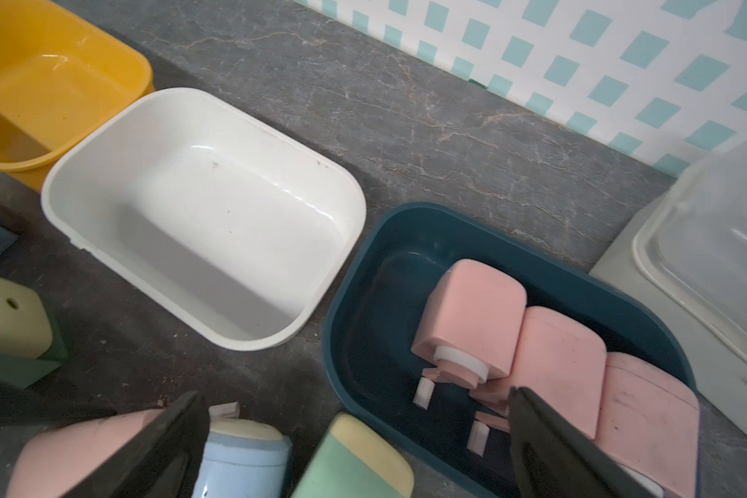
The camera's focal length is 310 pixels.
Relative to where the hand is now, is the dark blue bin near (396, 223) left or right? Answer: Right.
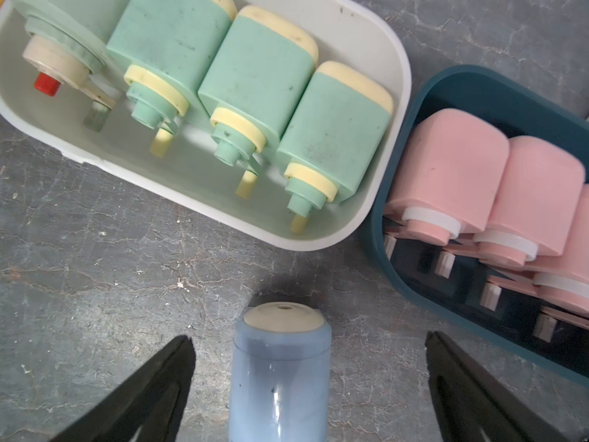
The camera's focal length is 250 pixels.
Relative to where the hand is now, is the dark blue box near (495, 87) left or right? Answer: Right.
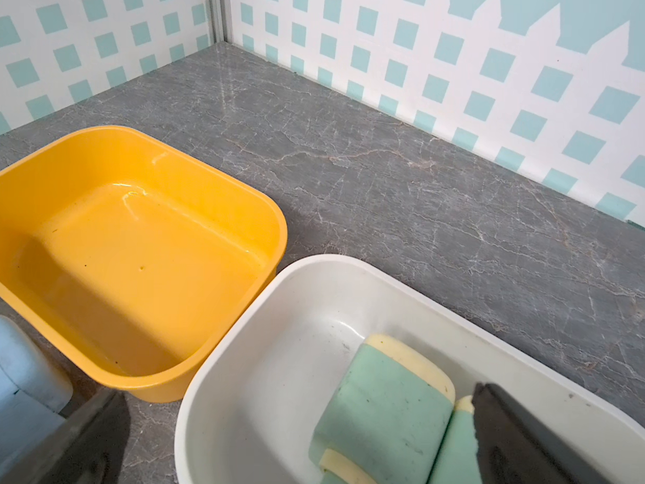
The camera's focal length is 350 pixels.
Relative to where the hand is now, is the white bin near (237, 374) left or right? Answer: Left.
